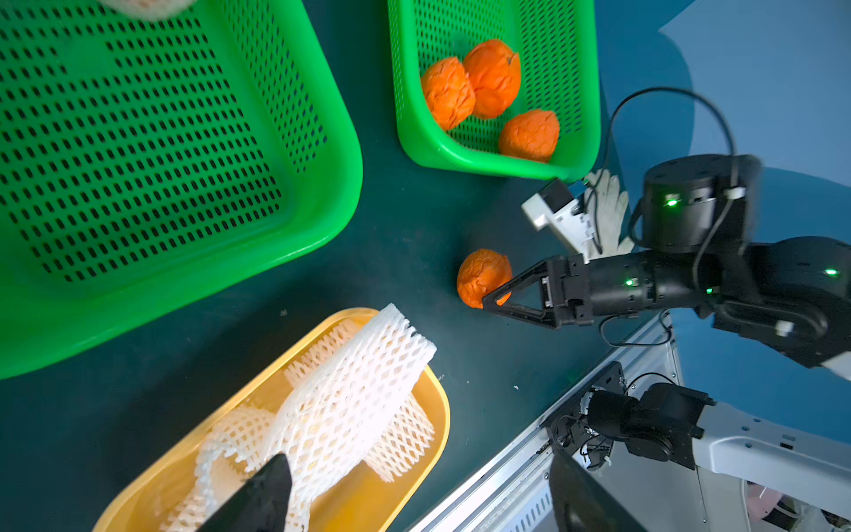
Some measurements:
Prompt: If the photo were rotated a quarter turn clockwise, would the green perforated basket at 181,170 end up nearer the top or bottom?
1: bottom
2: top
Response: 2

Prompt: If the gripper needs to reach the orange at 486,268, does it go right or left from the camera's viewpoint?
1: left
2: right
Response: 2

